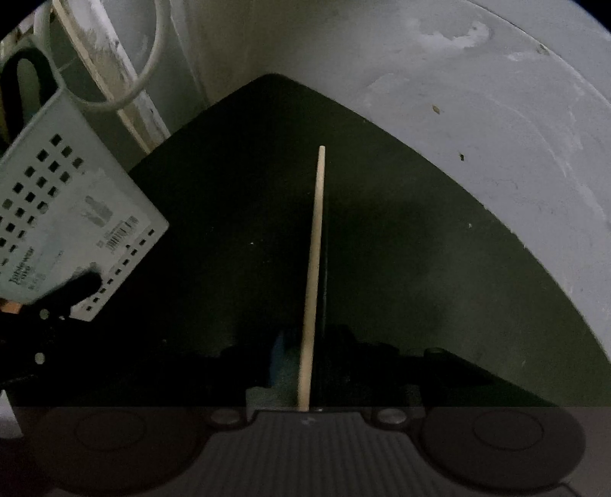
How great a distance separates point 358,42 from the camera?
0.556ft

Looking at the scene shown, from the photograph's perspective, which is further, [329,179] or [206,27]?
[206,27]

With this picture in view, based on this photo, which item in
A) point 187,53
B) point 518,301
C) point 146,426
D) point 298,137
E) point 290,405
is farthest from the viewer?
point 187,53

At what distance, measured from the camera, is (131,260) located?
0.181m

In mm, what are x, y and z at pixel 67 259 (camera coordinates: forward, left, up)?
(125, 147, 0)

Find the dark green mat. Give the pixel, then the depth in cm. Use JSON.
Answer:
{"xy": [420, 249], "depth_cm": 19.0}

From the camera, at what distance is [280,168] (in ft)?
0.715

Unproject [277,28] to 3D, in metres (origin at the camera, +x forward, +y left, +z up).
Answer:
(0.206, 0.032, 0.222)

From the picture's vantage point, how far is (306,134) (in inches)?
8.99

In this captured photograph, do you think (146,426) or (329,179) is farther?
(329,179)

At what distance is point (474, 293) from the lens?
0.178 metres

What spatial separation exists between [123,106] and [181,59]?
0.155 m

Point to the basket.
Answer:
(57,213)

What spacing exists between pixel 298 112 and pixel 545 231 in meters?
0.236

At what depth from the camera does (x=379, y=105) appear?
21.0cm

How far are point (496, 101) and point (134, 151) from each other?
56.4cm

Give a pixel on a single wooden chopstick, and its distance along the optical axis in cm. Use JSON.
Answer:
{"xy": [316, 249], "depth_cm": 18.9}

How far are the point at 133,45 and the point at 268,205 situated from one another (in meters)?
0.378

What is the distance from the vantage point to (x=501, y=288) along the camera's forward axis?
17.7 cm

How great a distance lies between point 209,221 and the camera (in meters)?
0.205
